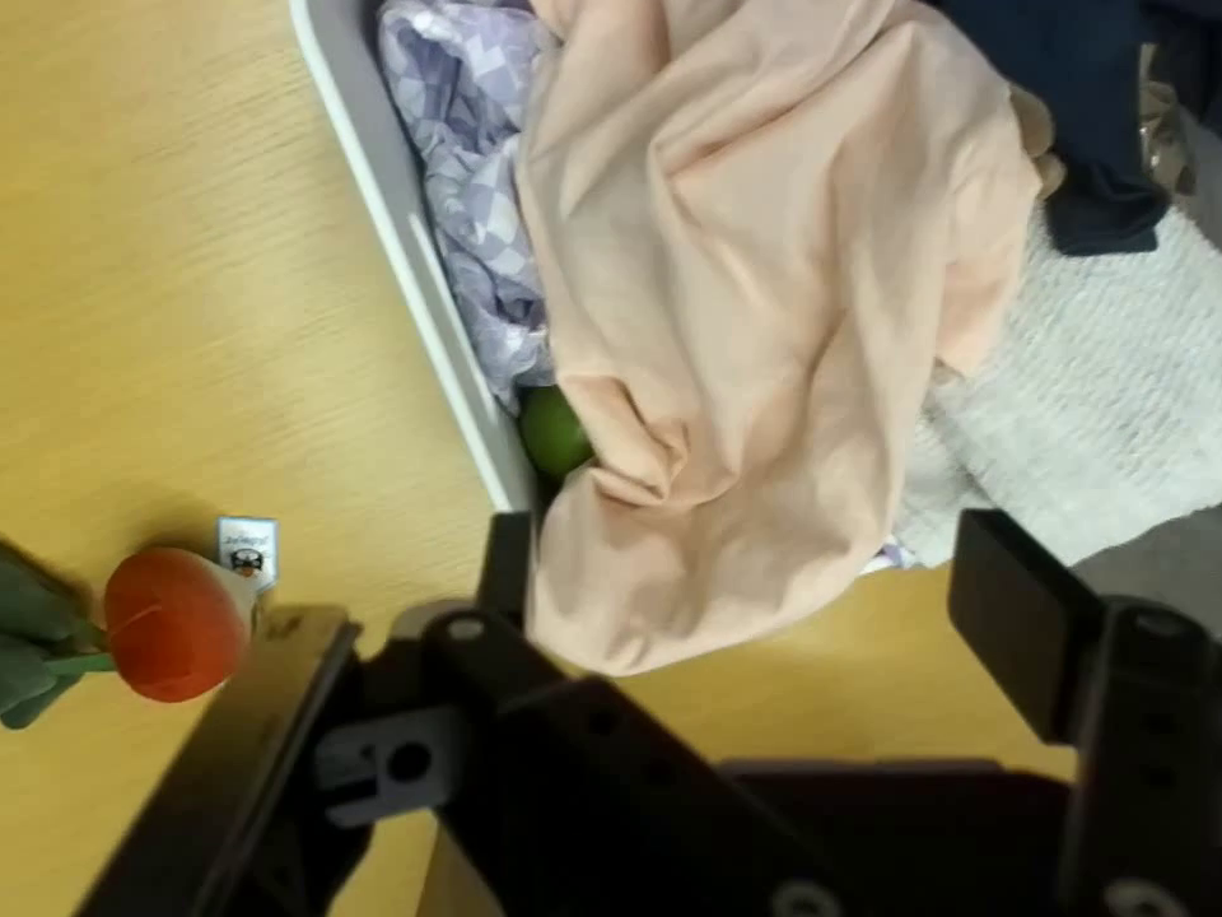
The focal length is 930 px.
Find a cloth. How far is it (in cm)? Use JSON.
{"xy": [778, 182], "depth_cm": 33.5}
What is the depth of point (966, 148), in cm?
31.5
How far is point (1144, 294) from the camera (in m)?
0.360
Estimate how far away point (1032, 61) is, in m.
0.363
